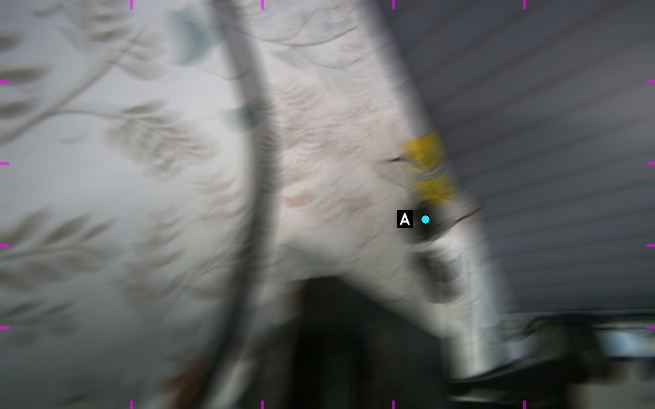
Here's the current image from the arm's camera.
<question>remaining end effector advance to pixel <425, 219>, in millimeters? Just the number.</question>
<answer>152</answer>
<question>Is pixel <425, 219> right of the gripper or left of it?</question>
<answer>right</answer>
